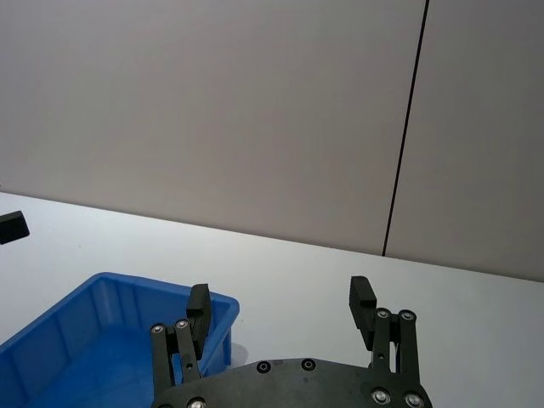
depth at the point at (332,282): 20 inches
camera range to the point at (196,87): 22 inches
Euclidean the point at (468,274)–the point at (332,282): 9 inches
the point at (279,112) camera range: 21 inches
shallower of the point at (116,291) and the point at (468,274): the point at (116,291)
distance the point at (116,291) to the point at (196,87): 14 inches
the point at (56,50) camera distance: 24 inches
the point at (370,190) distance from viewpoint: 21 inches
